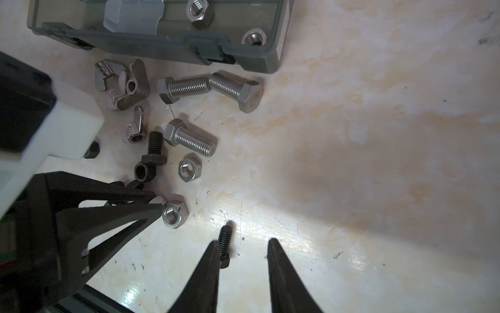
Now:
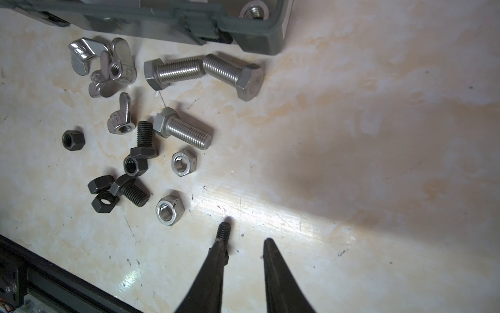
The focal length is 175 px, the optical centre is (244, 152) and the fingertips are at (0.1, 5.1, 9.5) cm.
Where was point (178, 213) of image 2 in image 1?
[182, 217]
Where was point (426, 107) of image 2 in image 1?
[407, 118]
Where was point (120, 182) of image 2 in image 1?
[130, 188]
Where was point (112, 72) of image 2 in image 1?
[129, 88]
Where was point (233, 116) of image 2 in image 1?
[235, 127]
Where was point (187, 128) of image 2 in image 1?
[193, 137]
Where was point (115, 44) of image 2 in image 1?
[133, 64]
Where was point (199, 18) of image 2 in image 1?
[207, 43]
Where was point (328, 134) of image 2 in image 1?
[321, 143]
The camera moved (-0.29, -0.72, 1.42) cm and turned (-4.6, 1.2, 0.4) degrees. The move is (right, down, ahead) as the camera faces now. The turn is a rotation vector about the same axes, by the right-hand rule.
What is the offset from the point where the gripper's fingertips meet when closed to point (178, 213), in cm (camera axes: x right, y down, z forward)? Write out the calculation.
In image 1: (182, 217)
Lens distortion: small
Without the rotation = (182, 217) rotated by (4.6, -1.2, -0.4) degrees = (180, 202)
Disparity in y = 202 - 213 = -11 px
Pixels from centre = 202 - 152 = 50 px
Depth = (focal length · move down - pixels from centre · move ahead) / disparity = (175 · (-0.72) - 50 · 1.42) / (-11) = (-126 - 71) / (-11) = -197 / (-11) = 17.9 cm
Right of the camera ≈ -6.8 cm
Down from the camera ≈ 5.8 cm
Offset = (right, down, depth) - fingertips = (-6.8, 5.8, 17.9) - (0.1, 5.1, 9.5) = (-6.9, 0.7, 8.4) cm
Between the fingers? no
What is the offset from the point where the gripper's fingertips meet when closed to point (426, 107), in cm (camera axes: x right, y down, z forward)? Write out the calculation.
In image 1: (407, 118)
Lens distortion: small
Without the rotation = (407, 118) rotated by (4.6, -1.2, -0.4) degrees = (403, 103)
Disparity in x = 403 - 426 = -23 px
Pixels from centre = 403 - 244 = 159 px
Depth = (focal length · move right - pixels from centre · move ahead) / disparity = (175 · (-0.29) - 159 · 1.42) / (-23) = (-50.75 - 225.78) / (-23) = -276.53 / (-23) = 12.0 cm
Right of the camera ≈ 12.5 cm
Down from the camera ≈ -2.9 cm
Offset = (right, down, depth) - fingertips = (12.5, -2.9, 12.0) - (0.1, 5.1, 9.5) = (12.4, -8.0, 2.5) cm
Between the fingers? no
